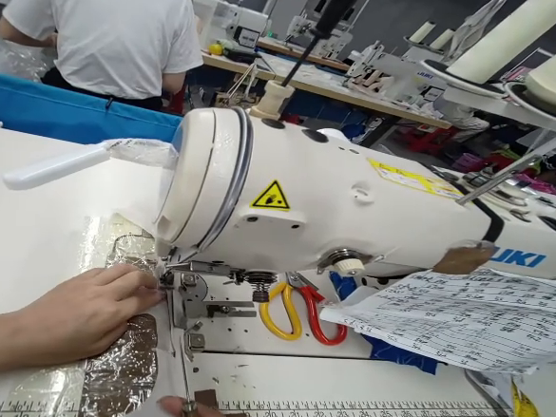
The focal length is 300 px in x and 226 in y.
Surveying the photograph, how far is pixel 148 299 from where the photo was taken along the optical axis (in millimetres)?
265

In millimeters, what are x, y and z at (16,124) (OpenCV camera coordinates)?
(-599, -268, 593)

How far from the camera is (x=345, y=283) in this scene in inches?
17.65

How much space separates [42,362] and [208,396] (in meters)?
0.148

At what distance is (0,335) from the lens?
156 millimetres

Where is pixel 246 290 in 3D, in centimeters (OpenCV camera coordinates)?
(-3.9, 13.3, 36.4)

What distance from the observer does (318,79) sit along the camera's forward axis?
1.639 meters

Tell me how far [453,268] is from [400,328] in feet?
0.423

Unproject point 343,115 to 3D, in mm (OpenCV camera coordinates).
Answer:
(333, -704, 2033)

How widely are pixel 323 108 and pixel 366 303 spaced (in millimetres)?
1986

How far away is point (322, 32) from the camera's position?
0.164 m

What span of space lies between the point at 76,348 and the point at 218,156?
8.69 inches

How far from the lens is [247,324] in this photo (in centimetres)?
32.3

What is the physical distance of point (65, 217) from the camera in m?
0.315

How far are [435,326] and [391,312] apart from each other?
0.052m

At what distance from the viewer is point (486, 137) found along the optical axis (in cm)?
439.7

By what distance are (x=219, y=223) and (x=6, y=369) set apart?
8.48 inches

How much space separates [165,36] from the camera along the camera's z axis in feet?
2.776
